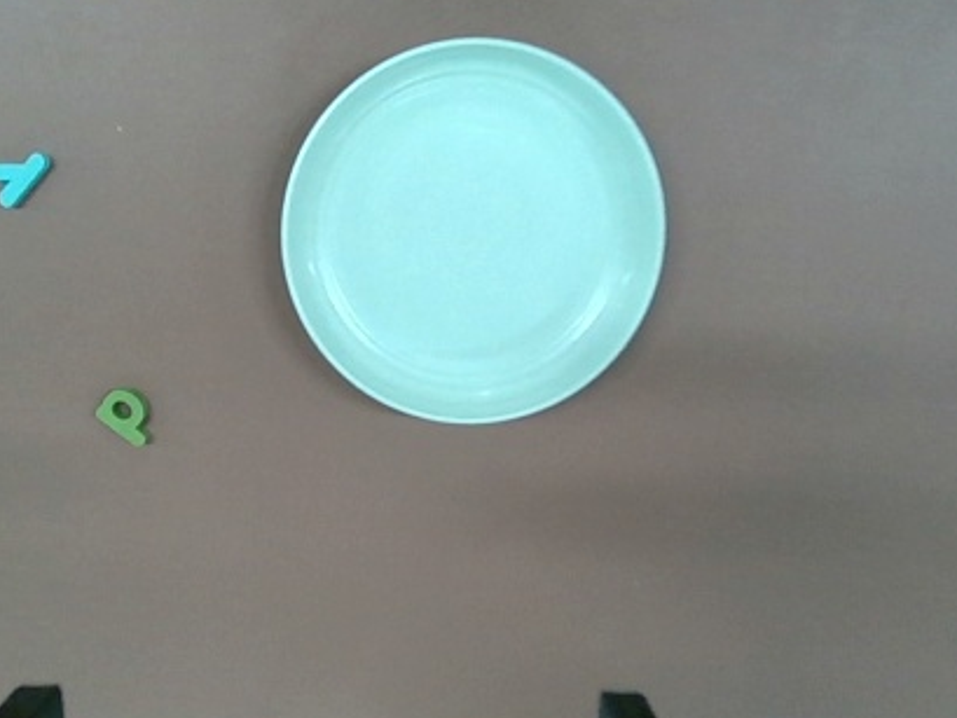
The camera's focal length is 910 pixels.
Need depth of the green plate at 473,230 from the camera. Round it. 49 centimeters
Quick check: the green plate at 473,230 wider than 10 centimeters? Yes
